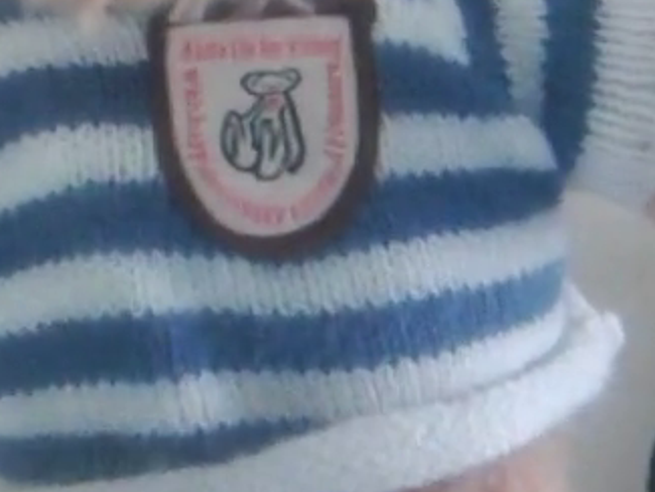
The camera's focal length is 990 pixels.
Looking at this photo, what's the depth of the spot at pixel (569, 65)? No need to be exact. -> 0.15 m
In terms of distance to the camera, which is greater: the spot at pixel (543, 119) or the spot at pixel (643, 365)? -> the spot at pixel (643, 365)
how far away is the spot at pixel (569, 65) from the spot at pixel (543, 119)
No need to be exact. -> 0.01 m
Of the spot at pixel (617, 416) and the spot at pixel (573, 73), which sits deeper in the scene? -> the spot at pixel (617, 416)
distance the spot at pixel (643, 365) and the spot at pixel (186, 472)
No need to be exact. -> 0.15 m
What's the camera depth reading for the spot at pixel (150, 317)? No need to be exact. -> 0.13 m
distance camera the spot at pixel (186, 472)
No need to be exact. -> 0.14 m
